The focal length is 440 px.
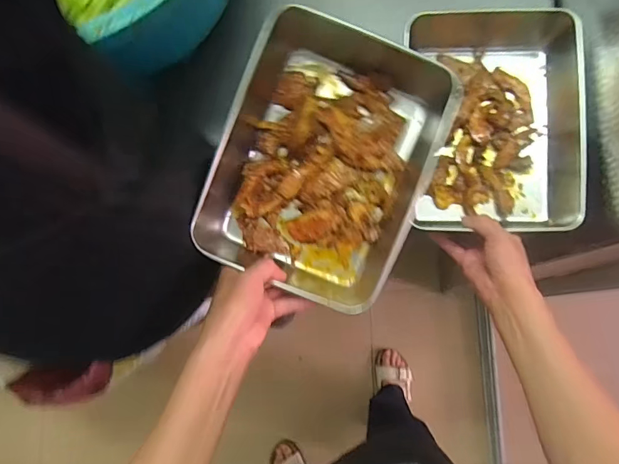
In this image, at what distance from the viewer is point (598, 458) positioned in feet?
1.081

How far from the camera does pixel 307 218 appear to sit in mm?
471

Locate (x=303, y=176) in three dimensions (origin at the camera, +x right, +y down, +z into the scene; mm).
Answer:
(-6, -57, 473)

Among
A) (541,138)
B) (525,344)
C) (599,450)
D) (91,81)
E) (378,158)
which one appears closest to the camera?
(91,81)

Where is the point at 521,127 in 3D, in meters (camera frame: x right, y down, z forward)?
(0.267, -0.129, 0.554)

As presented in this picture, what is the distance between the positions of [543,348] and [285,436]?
1045mm

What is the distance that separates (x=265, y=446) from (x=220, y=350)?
3.468ft

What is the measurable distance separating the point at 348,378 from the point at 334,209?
898 millimetres

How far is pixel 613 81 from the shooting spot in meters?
0.458

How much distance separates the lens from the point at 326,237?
1.560 feet

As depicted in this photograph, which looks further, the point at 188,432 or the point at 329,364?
the point at 329,364

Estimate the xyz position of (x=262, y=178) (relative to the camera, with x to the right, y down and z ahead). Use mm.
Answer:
(-49, -54, 472)

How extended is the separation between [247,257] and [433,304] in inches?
33.91

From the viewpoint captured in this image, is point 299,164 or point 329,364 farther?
point 329,364

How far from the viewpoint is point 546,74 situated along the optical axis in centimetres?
55.2

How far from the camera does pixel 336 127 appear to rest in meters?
0.472

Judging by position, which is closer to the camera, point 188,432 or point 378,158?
point 188,432

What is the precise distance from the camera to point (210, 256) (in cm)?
43.5

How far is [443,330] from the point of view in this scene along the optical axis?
47.61 inches

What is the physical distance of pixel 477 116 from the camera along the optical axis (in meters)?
0.548

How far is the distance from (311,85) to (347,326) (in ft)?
2.927

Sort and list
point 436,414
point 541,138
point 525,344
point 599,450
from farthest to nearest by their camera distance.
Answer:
point 436,414 → point 541,138 → point 525,344 → point 599,450

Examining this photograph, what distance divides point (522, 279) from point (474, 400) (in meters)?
0.878
